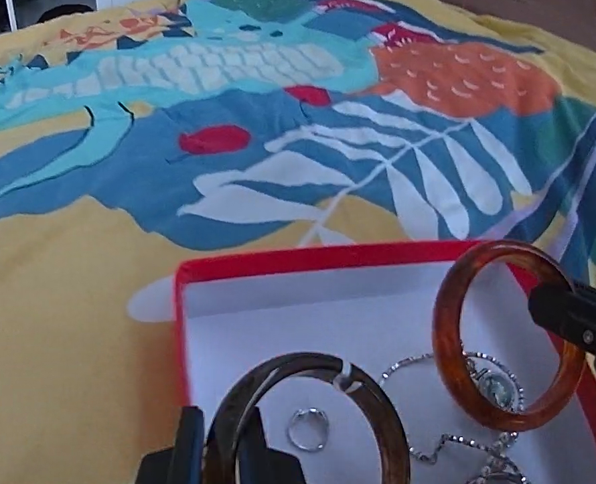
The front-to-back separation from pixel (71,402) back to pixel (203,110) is 23.2 cm.
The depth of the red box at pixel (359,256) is 21.4 cm.
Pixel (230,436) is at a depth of 9.7 cm.
